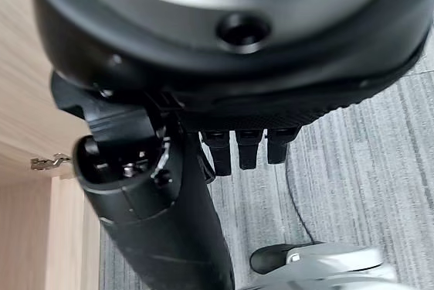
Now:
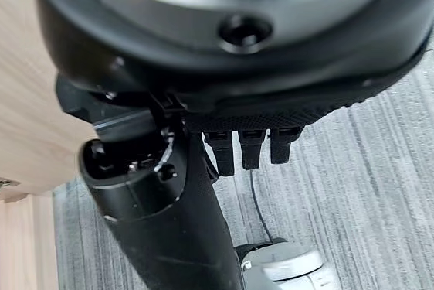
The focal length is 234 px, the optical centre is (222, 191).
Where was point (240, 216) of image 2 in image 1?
[279, 215]
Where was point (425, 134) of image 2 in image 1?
out of view
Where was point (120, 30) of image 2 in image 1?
on the gripper
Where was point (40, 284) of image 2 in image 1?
[84, 258]
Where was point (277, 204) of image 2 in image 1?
[320, 207]
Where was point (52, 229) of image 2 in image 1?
hidden
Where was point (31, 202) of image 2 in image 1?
hidden
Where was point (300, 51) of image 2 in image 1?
on the gripper
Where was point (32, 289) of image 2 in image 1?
[76, 261]
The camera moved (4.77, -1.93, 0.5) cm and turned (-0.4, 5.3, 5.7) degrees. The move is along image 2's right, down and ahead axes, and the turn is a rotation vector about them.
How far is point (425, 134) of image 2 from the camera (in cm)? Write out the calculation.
Same point in image 1: out of view, so can't triangulate
Depth by eye ≈ 54.7 cm
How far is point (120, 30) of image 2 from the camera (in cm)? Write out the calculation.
Same point in image 1: it moves with the camera, so can't triangulate
Depth by eye ≈ 4.3 cm
